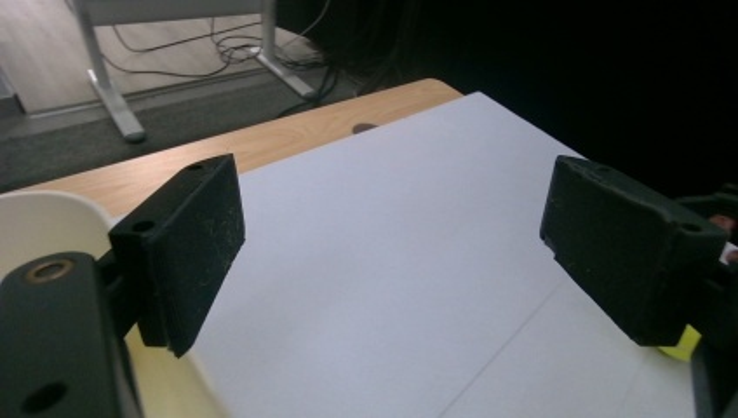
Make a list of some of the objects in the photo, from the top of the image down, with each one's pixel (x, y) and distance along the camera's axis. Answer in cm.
1. black cable: [227, 53], 201.5 cm
2. gray metal desk leg: [265, 56], 195.0 cm
3. black cable: [305, 65], 206.2 cm
4. black cable: [329, 80], 198.6 cm
5. gray metal desk leg: [126, 121], 139.2 cm
6. white paper sheet: [402, 269], 35.9 cm

